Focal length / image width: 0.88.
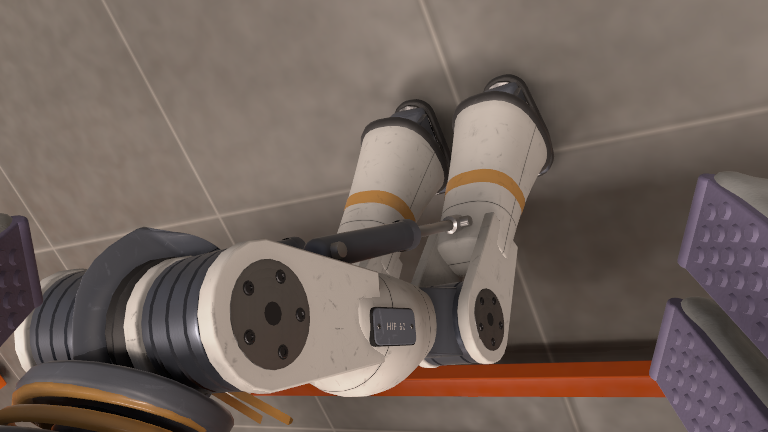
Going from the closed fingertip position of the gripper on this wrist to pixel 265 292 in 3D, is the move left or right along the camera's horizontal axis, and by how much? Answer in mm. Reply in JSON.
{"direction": "left", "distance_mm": 77}

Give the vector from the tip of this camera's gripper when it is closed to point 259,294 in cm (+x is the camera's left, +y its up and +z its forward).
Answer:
(8.0, -4.3, 33.4)

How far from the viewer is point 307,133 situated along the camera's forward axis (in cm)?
121.2

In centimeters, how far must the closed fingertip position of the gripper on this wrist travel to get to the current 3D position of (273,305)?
35.4

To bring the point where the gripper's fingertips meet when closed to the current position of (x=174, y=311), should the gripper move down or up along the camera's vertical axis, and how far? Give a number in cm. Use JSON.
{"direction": "down", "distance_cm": 5.4}

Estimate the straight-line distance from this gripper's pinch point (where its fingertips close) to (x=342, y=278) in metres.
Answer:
0.41

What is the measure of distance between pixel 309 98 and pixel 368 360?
70.9cm

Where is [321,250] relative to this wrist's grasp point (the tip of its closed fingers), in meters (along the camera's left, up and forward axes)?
(0.049, -0.020, 0.454)

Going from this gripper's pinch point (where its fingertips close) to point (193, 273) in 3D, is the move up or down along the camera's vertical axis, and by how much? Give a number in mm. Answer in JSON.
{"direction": "down", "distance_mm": 29}

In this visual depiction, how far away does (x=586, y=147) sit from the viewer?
1.01 meters

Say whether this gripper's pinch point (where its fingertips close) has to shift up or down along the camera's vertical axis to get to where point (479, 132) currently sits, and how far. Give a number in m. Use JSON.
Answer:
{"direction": "up", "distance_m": 0.119}

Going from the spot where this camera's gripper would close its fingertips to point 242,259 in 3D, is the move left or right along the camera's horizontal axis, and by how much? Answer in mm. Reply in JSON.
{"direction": "left", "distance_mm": 90}

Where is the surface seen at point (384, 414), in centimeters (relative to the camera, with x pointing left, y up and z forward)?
(-0.1, -44.5, 152.5)

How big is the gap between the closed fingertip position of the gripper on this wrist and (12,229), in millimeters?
62

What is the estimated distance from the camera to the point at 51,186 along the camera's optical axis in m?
1.61

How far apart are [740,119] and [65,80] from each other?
1243mm

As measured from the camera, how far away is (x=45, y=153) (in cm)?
155.3

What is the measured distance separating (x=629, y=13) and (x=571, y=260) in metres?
0.41

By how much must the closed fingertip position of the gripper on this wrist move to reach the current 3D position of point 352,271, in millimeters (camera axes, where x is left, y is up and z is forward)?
(21, -35, 423)

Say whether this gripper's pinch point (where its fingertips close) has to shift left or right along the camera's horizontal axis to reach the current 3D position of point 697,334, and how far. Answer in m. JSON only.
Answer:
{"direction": "right", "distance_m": 0.061}
